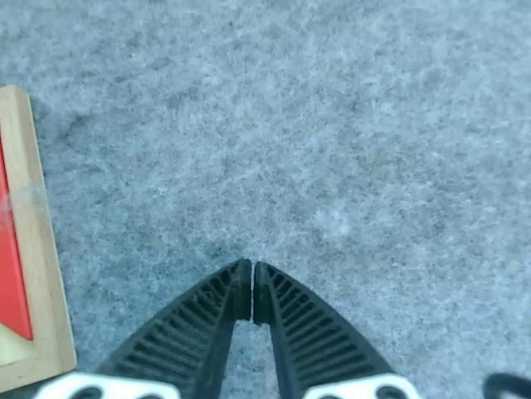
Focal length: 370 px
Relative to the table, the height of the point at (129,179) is 0.00 m.
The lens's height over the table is 0.14 m.
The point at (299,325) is 0.04 m above the table.
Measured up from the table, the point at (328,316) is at 0.04 m.
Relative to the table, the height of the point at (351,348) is 0.04 m.
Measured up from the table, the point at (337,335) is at 0.04 m.
